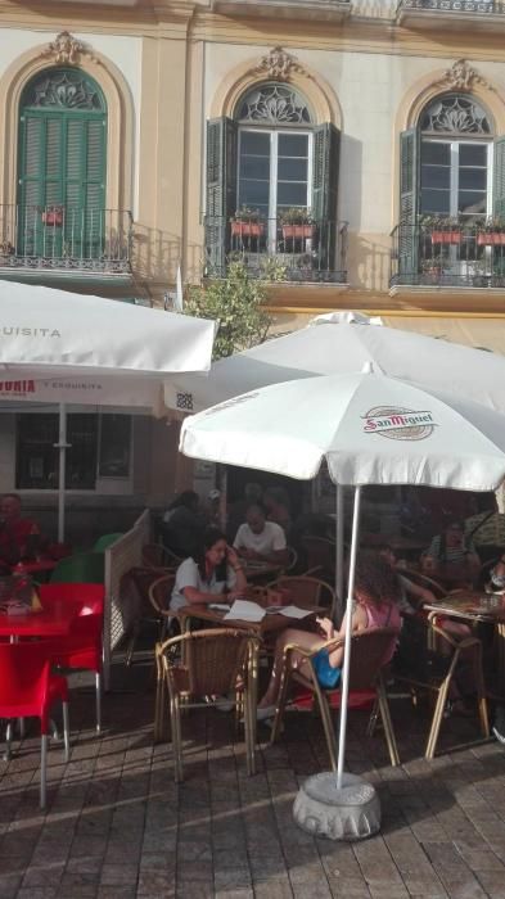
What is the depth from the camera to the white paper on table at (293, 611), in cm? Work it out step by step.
Opposite edges: (278, 612), (313, 612)
Real size across the line of sight ≈ 22.4 cm
Size in the image = 313 - 278 = 35 px
Focal length ≈ 870 px
Distance = focal length · real size / size in the image = 870 · 22.4 / 35 = 556.8 cm
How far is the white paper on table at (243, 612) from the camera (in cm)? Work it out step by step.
Opposite edges: (229, 609), (266, 613)
Real size across the line of sight ≈ 22.9 cm
Size in the image = √((266 - 229)² + (613 - 609)²) = 37 px
Distance = focal length · real size / size in the image = 870 · 22.9 / 37 = 538.5 cm
